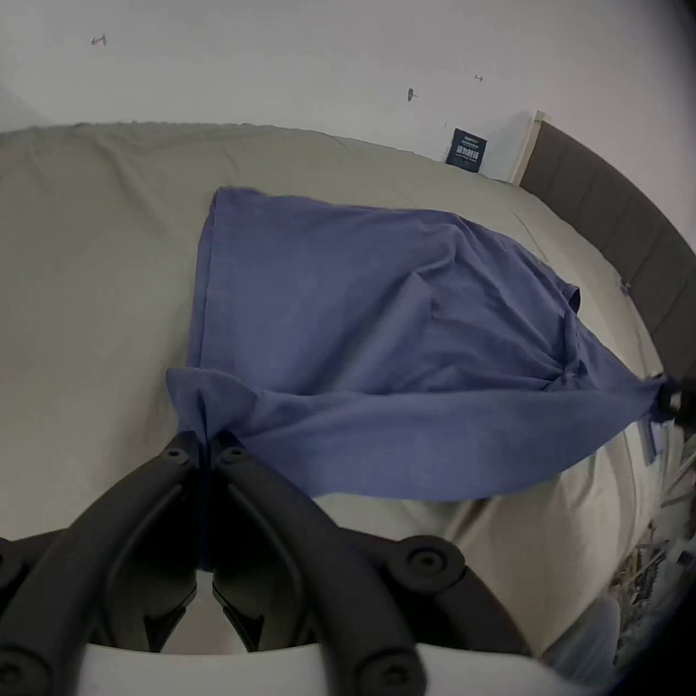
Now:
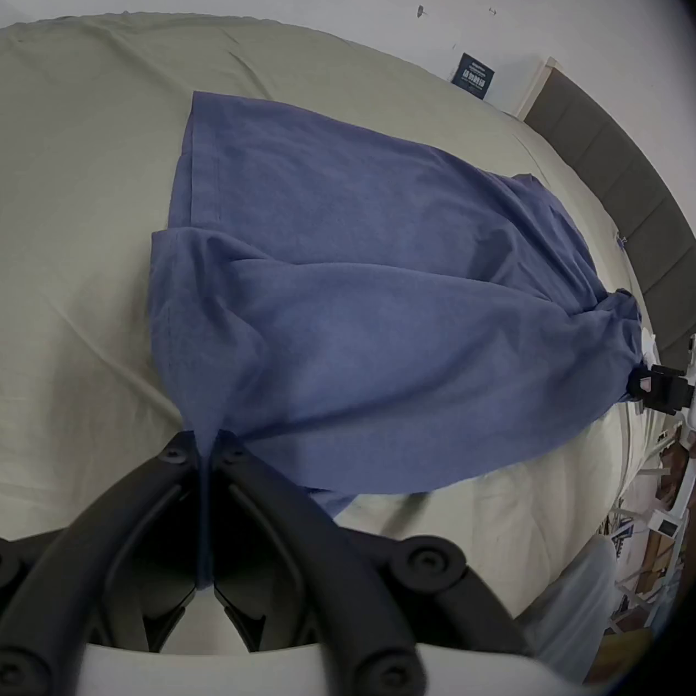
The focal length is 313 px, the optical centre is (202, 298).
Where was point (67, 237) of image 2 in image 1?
[71, 400]
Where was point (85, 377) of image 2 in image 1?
hidden
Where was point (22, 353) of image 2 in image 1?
[35, 499]
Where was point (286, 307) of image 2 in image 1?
hidden
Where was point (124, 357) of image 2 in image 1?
hidden
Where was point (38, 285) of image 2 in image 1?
[48, 443]
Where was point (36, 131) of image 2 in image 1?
[44, 277]
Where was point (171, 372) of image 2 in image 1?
hidden
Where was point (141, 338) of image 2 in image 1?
hidden
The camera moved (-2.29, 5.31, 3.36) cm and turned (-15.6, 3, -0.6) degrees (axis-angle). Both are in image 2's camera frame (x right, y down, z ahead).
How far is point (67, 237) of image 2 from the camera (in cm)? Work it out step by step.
Match in image 1: (71, 400)
Lens distortion: too large to triangulate
Depth by eye ≈ 18.0 cm
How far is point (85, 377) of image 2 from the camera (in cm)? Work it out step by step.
Match in image 1: hidden, so can't triangulate
Depth by eye ≈ 14.1 cm
